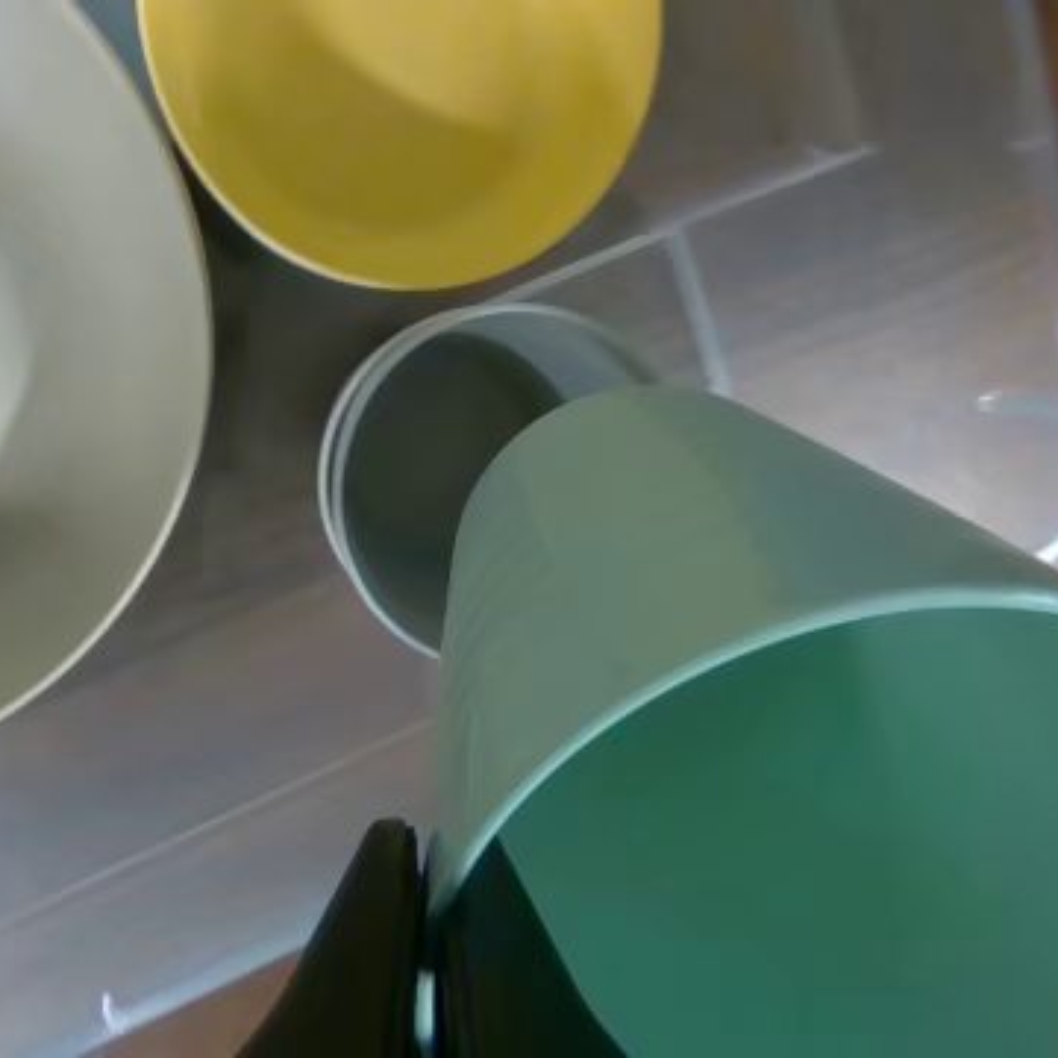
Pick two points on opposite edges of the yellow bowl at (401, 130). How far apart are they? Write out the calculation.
Real span ≈ 10.5 cm
Edges: (180, 144), (630, 144)
Span in pixels = 630 - 180 = 450 px
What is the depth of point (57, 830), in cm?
30.9
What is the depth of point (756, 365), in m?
0.326
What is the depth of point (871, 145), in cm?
31.8
